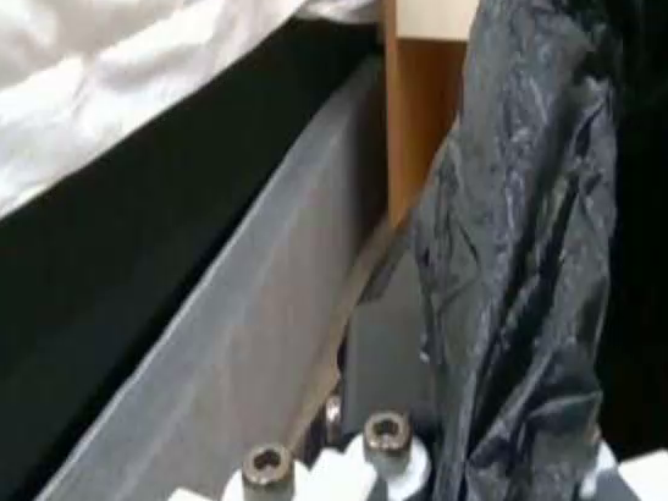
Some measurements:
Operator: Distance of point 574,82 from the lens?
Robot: 11.1 cm
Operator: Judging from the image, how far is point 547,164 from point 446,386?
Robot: 3.6 cm
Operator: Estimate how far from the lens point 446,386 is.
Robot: 10.0 cm
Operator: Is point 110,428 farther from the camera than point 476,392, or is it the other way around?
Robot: Point 110,428
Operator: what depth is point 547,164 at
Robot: 10.5 cm
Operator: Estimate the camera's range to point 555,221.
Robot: 10.4 cm
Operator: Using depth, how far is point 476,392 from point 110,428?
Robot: 37.7 cm
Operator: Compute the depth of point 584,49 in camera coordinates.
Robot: 11.3 cm
